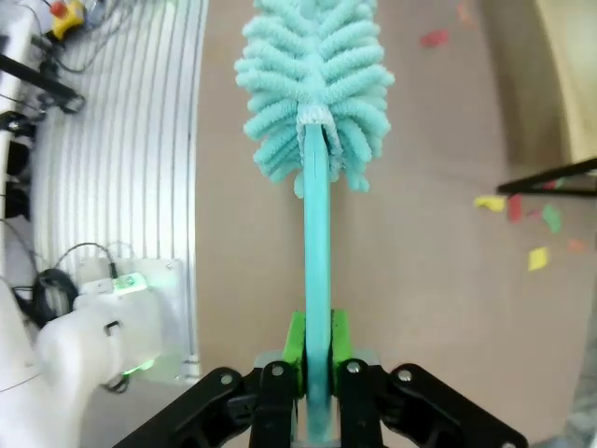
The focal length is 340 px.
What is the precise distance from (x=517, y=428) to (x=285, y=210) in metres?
0.49

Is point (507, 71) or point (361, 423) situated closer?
point (361, 423)

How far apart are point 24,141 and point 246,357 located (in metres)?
0.71

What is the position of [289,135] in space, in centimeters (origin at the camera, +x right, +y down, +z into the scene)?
(-0.3, -3.9, 13.3)

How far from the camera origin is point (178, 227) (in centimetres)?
57.2

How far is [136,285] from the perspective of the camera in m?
0.55

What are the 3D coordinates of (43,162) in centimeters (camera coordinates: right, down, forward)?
(-58.6, -15.9, 60.9)

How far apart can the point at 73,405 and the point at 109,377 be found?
0.10 meters

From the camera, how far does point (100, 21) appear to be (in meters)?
0.58

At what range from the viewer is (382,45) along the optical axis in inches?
15.54

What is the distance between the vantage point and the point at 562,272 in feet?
1.22

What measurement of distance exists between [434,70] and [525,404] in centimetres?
50.5

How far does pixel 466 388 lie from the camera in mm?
389

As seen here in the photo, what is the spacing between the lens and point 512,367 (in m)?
0.38

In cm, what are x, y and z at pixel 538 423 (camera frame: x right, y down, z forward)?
(38.7, 30.8, 37.5)

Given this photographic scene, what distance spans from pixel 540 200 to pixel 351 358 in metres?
0.42

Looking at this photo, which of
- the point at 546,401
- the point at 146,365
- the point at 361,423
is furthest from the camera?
the point at 146,365

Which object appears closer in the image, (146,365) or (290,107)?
(290,107)

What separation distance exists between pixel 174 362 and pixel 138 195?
32.0 cm

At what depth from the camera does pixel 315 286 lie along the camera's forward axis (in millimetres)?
121

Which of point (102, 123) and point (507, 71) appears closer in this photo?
point (507, 71)

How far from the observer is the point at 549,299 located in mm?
375

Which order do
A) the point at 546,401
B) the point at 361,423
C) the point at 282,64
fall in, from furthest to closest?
the point at 546,401
the point at 282,64
the point at 361,423
